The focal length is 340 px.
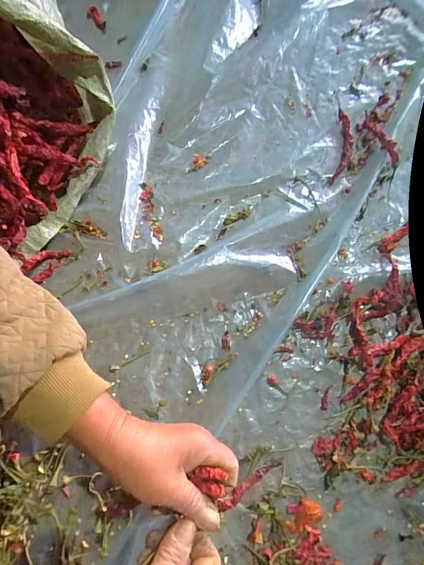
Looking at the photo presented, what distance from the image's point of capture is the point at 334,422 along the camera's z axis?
408 millimetres

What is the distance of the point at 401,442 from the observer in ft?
1.312

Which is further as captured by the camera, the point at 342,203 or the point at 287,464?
the point at 342,203

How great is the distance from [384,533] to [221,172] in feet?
1.628

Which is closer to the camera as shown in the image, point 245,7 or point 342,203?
point 342,203

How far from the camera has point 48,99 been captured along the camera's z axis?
45.6 cm

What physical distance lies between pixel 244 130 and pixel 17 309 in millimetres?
422

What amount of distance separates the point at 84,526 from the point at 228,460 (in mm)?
206

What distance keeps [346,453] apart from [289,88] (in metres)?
0.557

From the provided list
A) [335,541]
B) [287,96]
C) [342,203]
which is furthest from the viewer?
[287,96]

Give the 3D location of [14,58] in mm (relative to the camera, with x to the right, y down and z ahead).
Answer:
(-254, -288, 433)

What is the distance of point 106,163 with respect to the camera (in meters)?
0.513

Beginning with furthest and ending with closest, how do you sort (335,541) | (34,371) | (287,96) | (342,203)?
(287,96)
(342,203)
(335,541)
(34,371)

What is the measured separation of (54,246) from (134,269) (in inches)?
4.43

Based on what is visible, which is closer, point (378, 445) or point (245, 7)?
point (378, 445)

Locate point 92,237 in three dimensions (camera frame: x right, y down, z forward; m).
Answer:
(-0.162, -0.061, 0.459)

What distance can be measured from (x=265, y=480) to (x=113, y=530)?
17.3 centimetres

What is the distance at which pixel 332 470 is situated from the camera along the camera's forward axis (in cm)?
38.8

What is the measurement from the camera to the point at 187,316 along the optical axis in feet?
1.447

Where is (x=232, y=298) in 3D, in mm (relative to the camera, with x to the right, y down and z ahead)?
(27, 22, 450)

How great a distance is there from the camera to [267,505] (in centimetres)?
37.5

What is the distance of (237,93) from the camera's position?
0.542m

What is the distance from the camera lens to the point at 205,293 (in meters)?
0.441
